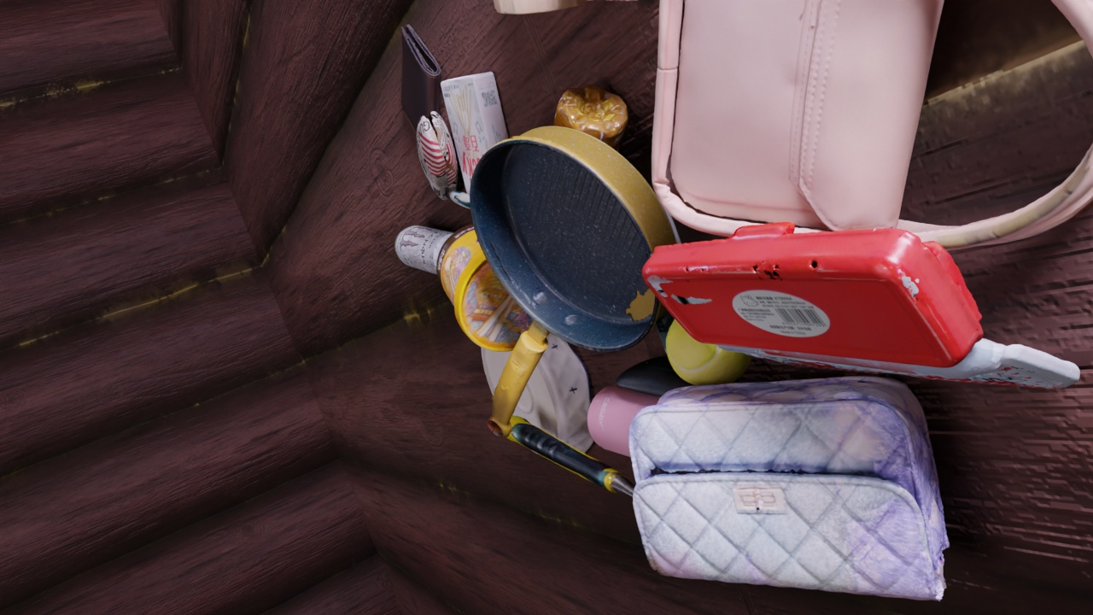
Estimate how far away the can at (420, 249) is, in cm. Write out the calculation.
Opposite edges: (395, 238), (442, 252)
True span ≈ 6.5 cm
Span in the image = sqrt((442 - 395)^2 + (252 - 238)^2) = 49 px
Focal length ≈ 780 px
Distance = focal length * true span / span in the image = 780 * 6.5 / 49 = 103.5 cm
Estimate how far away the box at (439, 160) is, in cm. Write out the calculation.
Opposite edges: (425, 115), (448, 199)
True span ≈ 10.0 cm
Span in the image = sqrt((448 - 425)^2 + (199 - 115)^2) = 87 px
Distance = focal length * true span / span in the image = 780 * 10.0 / 87 = 89.7 cm
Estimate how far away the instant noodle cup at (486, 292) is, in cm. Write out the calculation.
Opposite edges: (445, 242), (512, 349)
True span ≈ 13.5 cm
Span in the image = sqrt((512 - 445)^2 + (349 - 242)^2) = 126 px
Distance = focal length * true span / span in the image = 780 * 13.5 / 126 = 83.6 cm
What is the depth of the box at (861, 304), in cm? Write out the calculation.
Opposite edges: (679, 323), (1076, 364)
True span ≈ 22.5 cm
Span in the image = sqrt((1076 - 679)^2 + (364 - 323)^2) = 399 px
Distance = focal length * true span / span in the image = 780 * 22.5 / 399 = 44.0 cm
